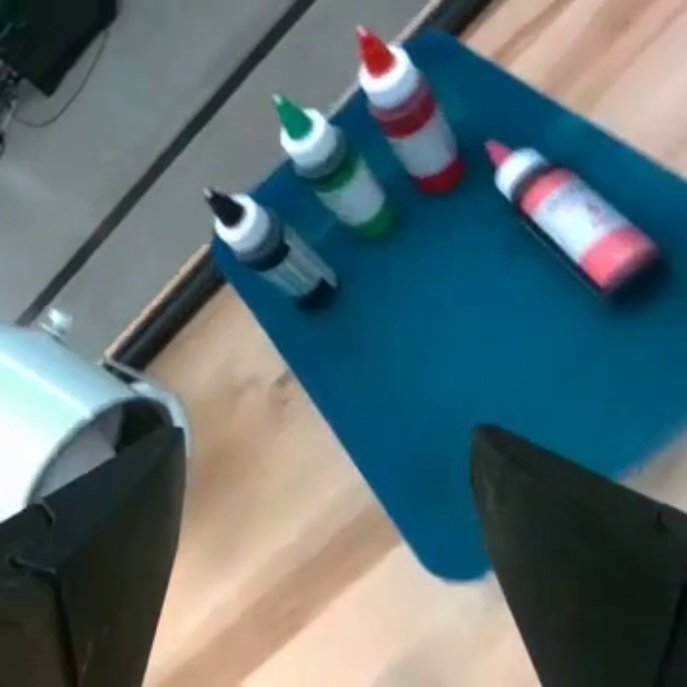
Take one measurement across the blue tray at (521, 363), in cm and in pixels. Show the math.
Actual size ≈ 18.7 cm
Opposite edges: (323, 413), (644, 158)
Size in the image = √((644 − 323)² + (413 − 158)²) = 410 px
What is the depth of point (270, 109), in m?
1.794
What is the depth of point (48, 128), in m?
2.504
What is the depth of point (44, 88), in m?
2.603
